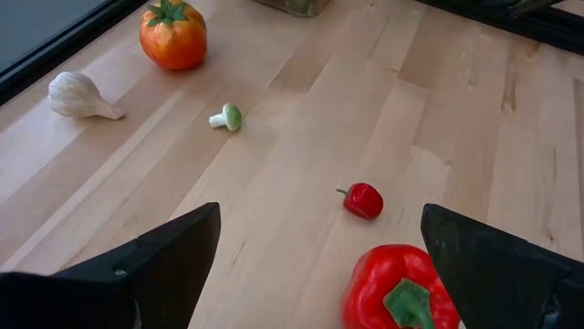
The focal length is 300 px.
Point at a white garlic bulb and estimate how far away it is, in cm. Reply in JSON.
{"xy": [78, 96], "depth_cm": 29.6}
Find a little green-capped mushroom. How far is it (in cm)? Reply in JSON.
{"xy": [226, 116], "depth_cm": 31.3}
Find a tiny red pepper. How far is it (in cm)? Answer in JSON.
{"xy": [362, 198], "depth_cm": 27.6}
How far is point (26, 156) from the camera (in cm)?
29.4
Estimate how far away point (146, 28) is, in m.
0.34
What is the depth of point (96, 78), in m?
0.35
